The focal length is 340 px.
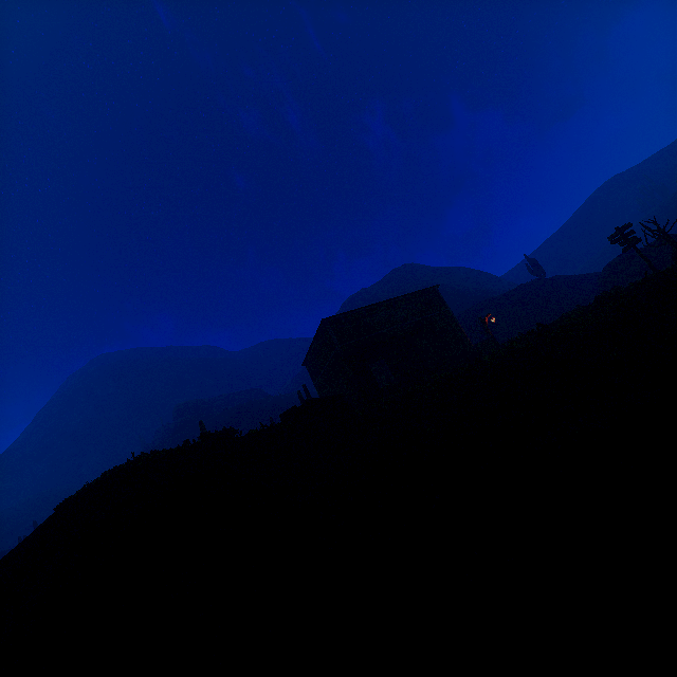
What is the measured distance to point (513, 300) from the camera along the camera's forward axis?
131 ft

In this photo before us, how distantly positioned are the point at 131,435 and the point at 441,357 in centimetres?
7872

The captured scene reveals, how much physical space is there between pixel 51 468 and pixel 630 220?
140 metres

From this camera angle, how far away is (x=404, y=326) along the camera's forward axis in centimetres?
2459

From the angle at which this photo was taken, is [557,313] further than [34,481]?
No

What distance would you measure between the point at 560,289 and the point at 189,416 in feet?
184

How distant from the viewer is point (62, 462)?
75375 mm

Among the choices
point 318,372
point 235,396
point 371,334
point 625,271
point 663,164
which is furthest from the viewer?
point 663,164

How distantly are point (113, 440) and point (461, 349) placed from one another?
8357 cm

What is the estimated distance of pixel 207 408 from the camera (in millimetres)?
60062

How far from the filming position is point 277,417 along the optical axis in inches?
1946

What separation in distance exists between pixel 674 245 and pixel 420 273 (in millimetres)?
53809

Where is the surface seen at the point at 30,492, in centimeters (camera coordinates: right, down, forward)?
(-6217, 3103, 6825)

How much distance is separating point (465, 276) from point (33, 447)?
104m

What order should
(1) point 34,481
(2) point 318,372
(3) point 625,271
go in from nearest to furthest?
(2) point 318,372 → (3) point 625,271 → (1) point 34,481

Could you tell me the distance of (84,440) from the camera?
262ft

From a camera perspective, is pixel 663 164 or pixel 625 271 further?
pixel 663 164

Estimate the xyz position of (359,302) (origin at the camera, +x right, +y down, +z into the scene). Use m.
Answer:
(4.53, -8.01, 74.31)

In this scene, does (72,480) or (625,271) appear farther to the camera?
(72,480)

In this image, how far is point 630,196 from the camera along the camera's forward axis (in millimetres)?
77625

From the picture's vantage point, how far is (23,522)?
2079 inches

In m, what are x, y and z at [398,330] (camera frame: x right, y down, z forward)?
(4.28, -0.57, 24.27)

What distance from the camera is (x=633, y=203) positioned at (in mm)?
76562
